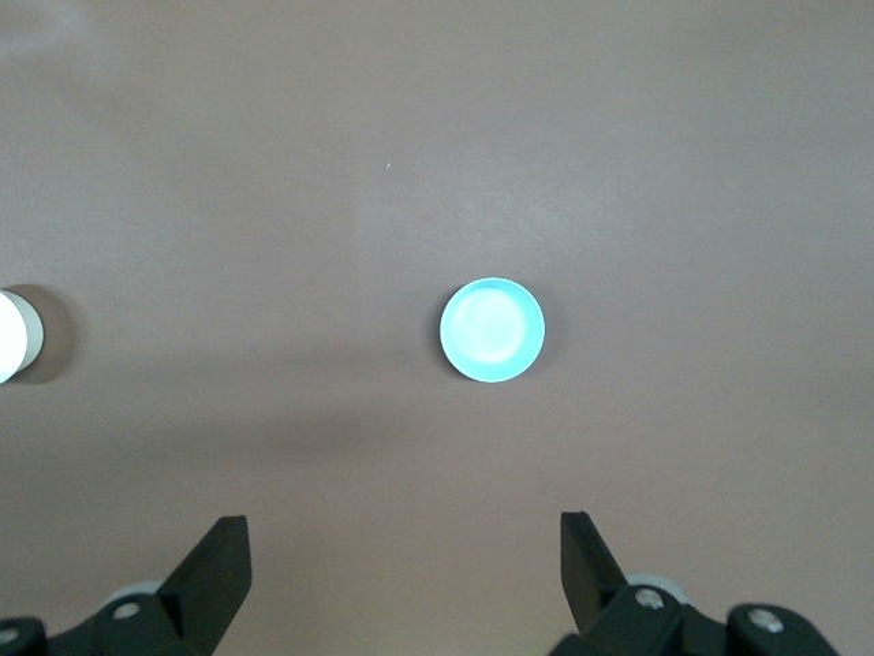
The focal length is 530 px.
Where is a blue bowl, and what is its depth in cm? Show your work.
Position in the image: (493, 328)
Edges: (440, 330), (544, 330)
Size in the image = 544 − 440 = 104 px
True size ≈ 12.3 cm
Depth = focal length × true size ÷ size in the image = 530 × 12.3 ÷ 104 = 62.7 cm
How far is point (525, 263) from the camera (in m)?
0.64
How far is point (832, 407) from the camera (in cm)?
67.6
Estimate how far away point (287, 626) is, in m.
0.69
